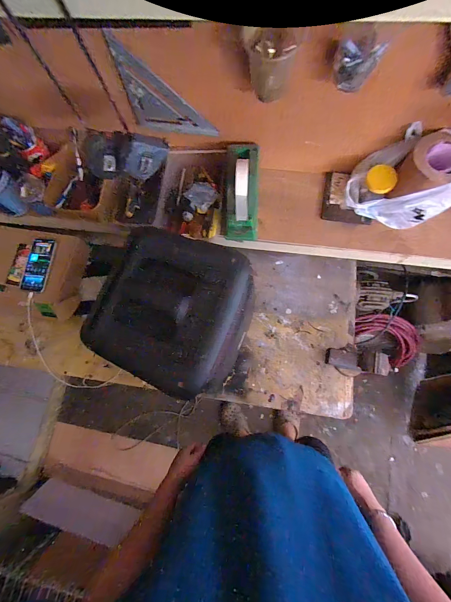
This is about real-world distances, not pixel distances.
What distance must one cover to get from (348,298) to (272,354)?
26.0 centimetres

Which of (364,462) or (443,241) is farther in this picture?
(364,462)

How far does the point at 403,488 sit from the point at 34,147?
1847mm

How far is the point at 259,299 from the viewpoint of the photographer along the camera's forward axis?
0.768 m

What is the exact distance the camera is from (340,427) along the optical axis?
1277 millimetres

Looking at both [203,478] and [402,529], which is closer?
[203,478]

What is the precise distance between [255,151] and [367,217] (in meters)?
0.305

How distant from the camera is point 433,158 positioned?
1.749 feet

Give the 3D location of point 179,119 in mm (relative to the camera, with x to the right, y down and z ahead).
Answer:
(-102, -399, 597)

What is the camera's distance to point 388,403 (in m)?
1.299

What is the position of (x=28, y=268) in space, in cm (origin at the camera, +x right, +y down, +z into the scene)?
(-55.6, -9.2, 76.7)

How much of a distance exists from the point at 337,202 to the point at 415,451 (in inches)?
49.14

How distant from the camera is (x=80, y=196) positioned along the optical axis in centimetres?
75.9

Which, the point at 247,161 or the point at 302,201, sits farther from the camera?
the point at 302,201

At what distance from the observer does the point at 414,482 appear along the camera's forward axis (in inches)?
47.22

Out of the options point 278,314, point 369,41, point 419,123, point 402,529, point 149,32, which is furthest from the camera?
point 402,529

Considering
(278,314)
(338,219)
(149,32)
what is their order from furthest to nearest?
(278,314) > (338,219) > (149,32)

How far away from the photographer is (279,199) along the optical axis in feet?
2.239

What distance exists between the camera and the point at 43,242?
78.0cm

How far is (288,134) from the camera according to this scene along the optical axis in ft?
1.958

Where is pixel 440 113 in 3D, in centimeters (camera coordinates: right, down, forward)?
(40.7, -35.5, 51.5)

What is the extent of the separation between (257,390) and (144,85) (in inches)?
28.58

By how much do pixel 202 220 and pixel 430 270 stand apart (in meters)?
0.794
